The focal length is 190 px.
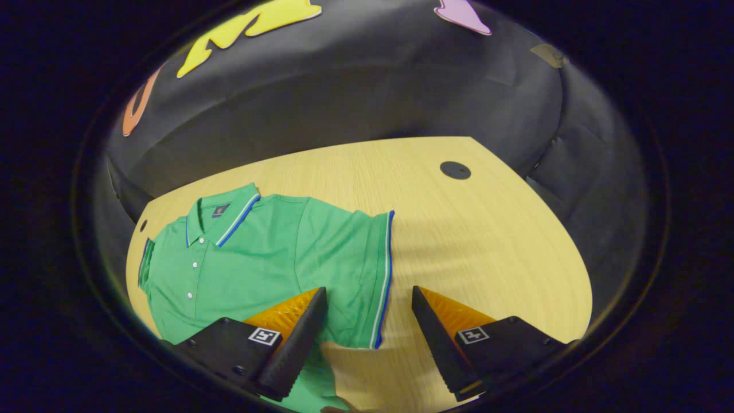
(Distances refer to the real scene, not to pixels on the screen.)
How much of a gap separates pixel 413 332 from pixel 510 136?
1.877 ft

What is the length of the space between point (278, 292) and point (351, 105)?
0.364 metres

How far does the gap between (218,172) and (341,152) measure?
1.078ft

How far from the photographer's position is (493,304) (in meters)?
0.123

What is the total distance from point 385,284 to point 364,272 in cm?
2.5

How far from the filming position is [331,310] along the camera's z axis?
0.456ft

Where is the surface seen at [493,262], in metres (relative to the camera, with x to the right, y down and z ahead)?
(0.134, 0.061, 0.157)

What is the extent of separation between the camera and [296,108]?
0.285m

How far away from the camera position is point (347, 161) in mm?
322

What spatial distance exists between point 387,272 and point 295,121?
1.139 ft

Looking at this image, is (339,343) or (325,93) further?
(325,93)

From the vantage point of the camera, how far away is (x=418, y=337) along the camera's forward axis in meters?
0.115

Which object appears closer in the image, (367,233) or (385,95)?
(367,233)

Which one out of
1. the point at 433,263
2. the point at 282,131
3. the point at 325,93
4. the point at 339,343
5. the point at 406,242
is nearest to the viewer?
the point at 339,343

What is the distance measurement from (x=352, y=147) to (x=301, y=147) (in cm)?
11.3

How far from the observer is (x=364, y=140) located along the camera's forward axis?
15.03 inches

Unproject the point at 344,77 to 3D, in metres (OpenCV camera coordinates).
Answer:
(-0.043, -0.278, 0.249)

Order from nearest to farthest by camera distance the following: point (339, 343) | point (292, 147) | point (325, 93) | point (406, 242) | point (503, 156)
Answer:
1. point (339, 343)
2. point (406, 242)
3. point (325, 93)
4. point (292, 147)
5. point (503, 156)

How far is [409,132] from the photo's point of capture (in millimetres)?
380

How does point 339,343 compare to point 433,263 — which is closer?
point 339,343

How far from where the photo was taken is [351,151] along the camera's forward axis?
1.159ft

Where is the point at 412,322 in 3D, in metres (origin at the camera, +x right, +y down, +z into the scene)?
(0.038, 0.106, 0.127)

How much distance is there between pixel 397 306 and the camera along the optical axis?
0.139 meters
